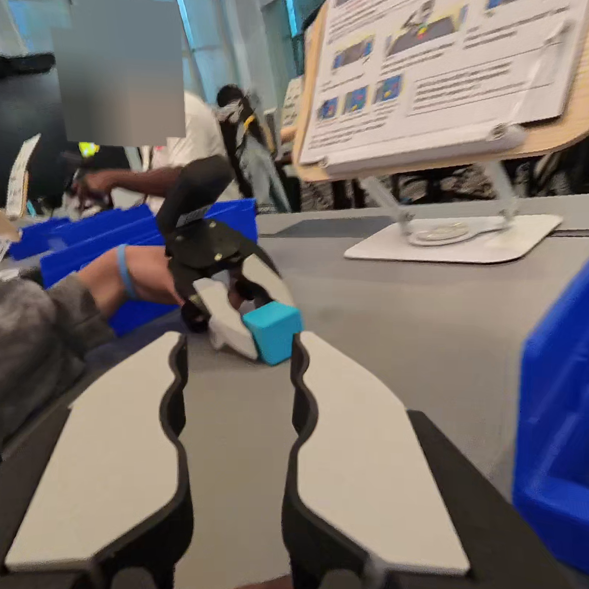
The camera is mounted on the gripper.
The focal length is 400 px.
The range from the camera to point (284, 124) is 144.3 in.
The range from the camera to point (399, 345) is 13.9 in.
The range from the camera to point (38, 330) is 13.9 in.
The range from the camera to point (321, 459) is 3.0 in.
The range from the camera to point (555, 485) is 5.7 in.
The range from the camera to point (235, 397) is 12.5 in.
